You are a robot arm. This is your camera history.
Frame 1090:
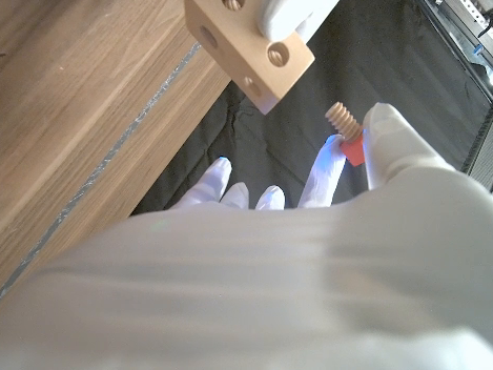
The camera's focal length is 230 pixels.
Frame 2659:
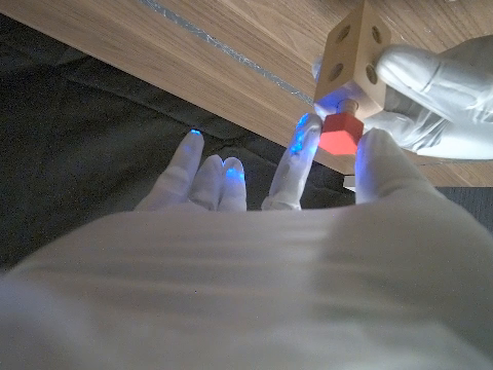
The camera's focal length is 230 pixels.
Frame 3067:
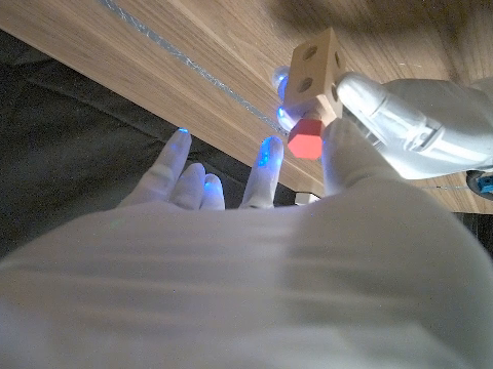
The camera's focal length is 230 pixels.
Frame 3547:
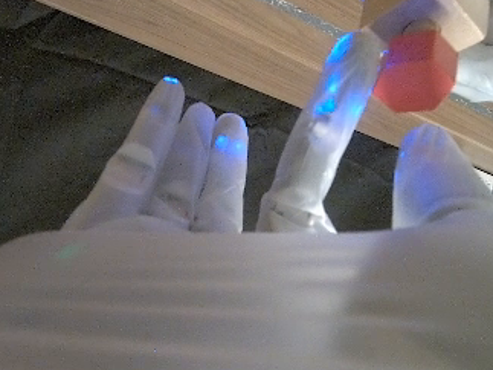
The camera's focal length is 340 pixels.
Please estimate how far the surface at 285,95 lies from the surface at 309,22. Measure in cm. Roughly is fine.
24 cm.
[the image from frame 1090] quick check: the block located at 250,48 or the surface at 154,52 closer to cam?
The block located at 250,48.
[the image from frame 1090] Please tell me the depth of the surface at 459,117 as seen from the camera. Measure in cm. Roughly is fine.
76 cm.
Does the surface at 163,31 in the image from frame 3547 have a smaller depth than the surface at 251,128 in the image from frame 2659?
Yep.
